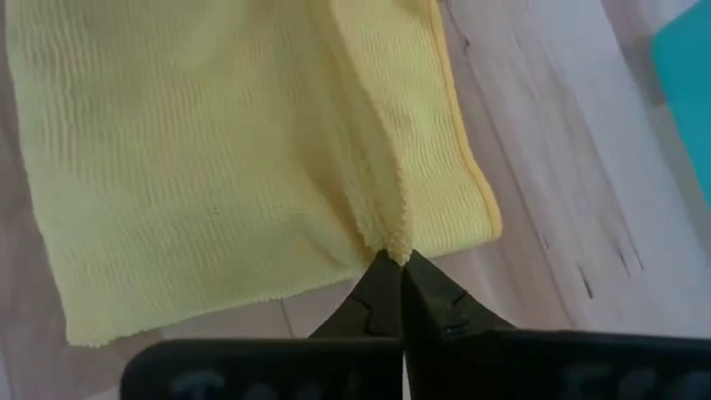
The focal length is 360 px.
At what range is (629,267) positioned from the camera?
18.5 centimetres

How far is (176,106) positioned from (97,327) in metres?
0.079

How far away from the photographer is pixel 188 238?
0.123 metres

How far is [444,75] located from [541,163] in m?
0.069

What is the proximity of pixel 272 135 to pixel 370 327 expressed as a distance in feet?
0.314

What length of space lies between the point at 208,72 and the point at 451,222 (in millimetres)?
111

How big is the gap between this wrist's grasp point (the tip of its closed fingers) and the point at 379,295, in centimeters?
3.6

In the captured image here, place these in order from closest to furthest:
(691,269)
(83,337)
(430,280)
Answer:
(430,280) < (83,337) < (691,269)

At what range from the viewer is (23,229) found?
0.415ft

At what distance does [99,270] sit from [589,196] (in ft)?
0.718

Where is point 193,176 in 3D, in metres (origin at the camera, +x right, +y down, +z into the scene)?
(-0.057, -0.009, 0.126)

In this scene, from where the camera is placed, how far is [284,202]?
130mm

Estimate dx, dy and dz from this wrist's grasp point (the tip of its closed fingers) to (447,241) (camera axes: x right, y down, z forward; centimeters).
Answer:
(2.6, -0.3, 3.5)

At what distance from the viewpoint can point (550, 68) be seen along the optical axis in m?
0.193

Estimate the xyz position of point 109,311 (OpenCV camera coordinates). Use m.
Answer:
(-0.081, 0.036, 0.117)

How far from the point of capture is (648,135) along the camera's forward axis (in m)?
0.203

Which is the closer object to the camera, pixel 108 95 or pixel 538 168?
pixel 108 95

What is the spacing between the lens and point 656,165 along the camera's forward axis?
20.1 cm

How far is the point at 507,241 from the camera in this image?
17.0cm

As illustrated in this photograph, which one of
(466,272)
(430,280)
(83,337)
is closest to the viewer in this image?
(430,280)

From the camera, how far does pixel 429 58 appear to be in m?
0.163

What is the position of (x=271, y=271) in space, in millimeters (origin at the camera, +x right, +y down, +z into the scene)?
(-31, 25, 130)

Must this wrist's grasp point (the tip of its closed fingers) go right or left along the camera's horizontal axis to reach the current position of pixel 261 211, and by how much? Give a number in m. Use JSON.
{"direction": "left", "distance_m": 0.044}

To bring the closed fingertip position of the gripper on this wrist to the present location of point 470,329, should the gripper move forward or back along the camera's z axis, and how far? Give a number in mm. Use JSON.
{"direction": "back", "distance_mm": 48}

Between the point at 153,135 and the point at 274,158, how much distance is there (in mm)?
42

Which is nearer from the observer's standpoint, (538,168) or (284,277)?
(284,277)

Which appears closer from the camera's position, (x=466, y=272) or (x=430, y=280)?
(x=430, y=280)
